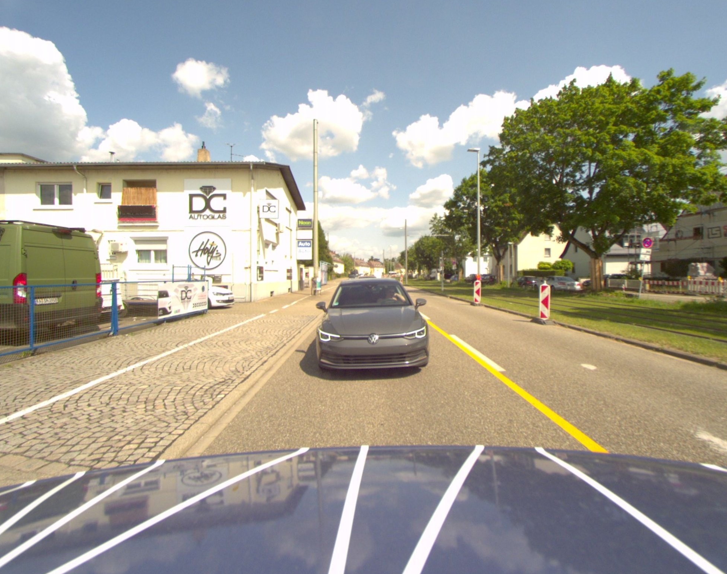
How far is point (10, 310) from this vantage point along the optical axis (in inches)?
262

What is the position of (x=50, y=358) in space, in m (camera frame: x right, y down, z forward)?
(-6.00, 1.37, 6.59)

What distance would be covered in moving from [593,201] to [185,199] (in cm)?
2500

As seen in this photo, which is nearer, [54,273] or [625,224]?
[54,273]

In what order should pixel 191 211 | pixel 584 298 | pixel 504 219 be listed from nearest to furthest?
pixel 191 211 < pixel 584 298 < pixel 504 219

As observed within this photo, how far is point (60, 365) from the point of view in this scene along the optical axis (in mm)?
6129

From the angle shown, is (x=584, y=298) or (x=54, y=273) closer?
(x=54, y=273)

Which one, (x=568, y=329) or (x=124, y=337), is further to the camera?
(x=568, y=329)

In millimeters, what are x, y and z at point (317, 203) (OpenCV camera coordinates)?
(-3203, -5803, 23413)

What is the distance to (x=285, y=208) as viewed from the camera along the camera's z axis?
24221 mm

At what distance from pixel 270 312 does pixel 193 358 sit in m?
7.88

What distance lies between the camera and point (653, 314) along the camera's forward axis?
1376cm

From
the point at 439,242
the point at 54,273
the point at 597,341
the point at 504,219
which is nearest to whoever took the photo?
the point at 54,273

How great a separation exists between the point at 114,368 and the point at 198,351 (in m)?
1.56

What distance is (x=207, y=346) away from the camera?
25.3 feet

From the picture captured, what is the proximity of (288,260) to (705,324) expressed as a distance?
2200 centimetres

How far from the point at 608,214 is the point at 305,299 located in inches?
729

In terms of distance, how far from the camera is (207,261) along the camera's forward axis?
58.5ft

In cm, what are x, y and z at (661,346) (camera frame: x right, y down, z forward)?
(648, 129, 742)

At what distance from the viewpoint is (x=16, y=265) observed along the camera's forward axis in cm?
669

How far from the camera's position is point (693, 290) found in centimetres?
2371

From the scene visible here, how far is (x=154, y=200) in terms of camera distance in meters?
17.6

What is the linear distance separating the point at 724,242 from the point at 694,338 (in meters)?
27.3
